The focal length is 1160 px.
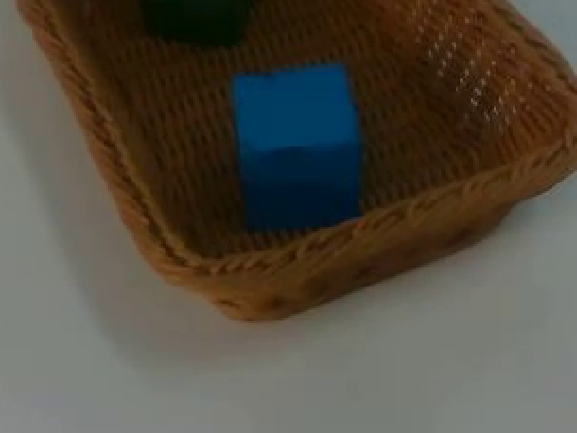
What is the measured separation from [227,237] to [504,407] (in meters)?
0.138

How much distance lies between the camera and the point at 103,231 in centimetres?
53.0

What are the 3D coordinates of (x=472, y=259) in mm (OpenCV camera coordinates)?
(80, 19, 513)

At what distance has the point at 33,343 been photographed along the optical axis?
48.9cm

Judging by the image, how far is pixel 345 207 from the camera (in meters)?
0.507

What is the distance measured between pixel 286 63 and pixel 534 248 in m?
0.158

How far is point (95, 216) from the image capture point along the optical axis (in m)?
0.537

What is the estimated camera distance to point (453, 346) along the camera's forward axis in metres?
0.483

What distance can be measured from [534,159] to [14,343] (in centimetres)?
22.8

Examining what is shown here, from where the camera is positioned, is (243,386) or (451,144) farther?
(451,144)

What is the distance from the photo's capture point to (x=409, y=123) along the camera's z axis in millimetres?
553

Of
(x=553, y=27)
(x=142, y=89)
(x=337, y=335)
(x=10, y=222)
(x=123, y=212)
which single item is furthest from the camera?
(x=553, y=27)

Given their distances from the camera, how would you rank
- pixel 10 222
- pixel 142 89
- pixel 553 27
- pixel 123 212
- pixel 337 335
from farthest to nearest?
pixel 553 27 > pixel 142 89 > pixel 10 222 > pixel 337 335 > pixel 123 212

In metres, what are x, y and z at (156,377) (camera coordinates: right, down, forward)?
(-0.055, 0.067, 0.476)

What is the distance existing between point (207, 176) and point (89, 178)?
6.1cm

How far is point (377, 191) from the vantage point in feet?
1.720

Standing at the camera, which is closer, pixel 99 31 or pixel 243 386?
pixel 243 386

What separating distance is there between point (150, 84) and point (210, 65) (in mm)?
33

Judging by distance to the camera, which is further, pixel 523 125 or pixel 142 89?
pixel 142 89

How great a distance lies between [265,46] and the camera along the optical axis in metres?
0.594

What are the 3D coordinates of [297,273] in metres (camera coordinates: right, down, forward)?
(0.004, 0.021, 0.434)

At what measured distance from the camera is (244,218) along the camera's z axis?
516mm
